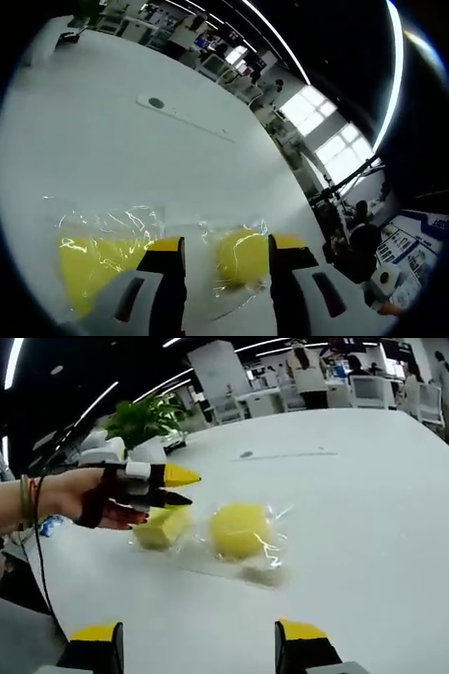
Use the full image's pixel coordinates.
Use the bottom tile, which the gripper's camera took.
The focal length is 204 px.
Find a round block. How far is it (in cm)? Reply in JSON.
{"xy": [241, 529], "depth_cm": 24.4}
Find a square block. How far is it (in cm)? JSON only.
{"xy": [160, 528], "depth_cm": 33.2}
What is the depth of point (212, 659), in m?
0.174
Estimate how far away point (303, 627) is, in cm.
8.8
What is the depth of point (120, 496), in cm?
27.7
